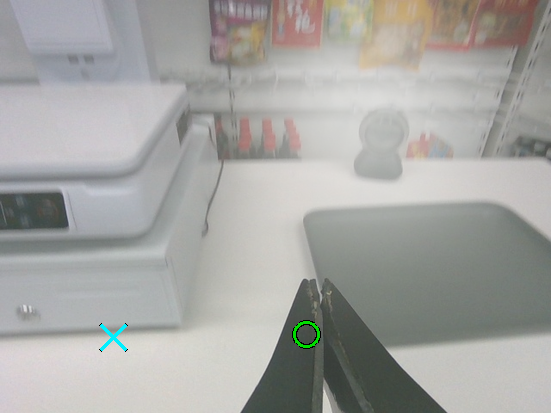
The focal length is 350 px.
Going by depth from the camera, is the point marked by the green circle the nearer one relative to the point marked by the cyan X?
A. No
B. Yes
B.
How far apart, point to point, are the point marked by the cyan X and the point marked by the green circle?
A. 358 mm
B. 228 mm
A.
